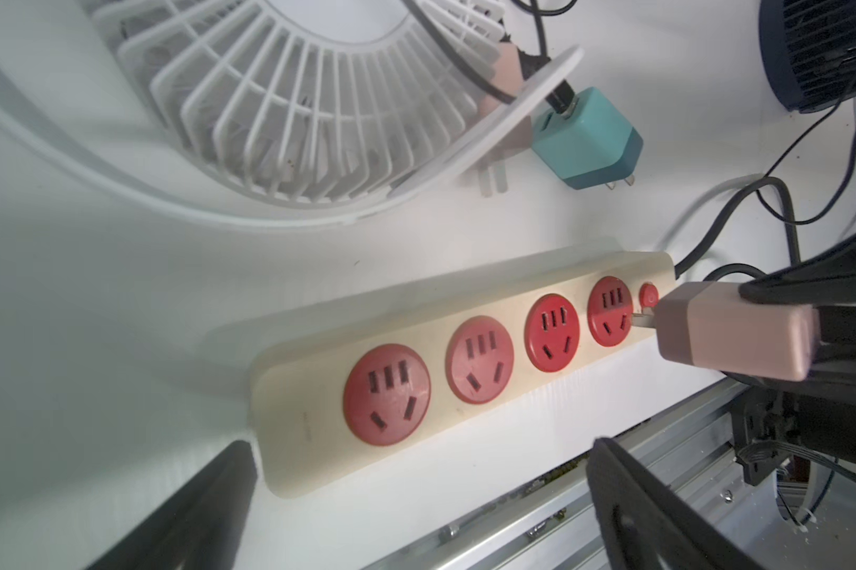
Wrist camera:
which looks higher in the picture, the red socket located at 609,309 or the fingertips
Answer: The red socket located at 609,309.
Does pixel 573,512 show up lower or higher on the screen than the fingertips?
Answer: Lower.
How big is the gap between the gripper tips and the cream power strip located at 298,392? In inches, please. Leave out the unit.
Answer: 2.2
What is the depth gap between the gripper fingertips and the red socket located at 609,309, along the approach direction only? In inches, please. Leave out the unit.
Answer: 4.0
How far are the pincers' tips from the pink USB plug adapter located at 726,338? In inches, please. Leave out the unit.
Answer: 5.1
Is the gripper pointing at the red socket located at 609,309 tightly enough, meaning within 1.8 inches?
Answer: No.
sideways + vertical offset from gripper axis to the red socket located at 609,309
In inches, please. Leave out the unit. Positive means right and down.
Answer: [4.2, 1.1]
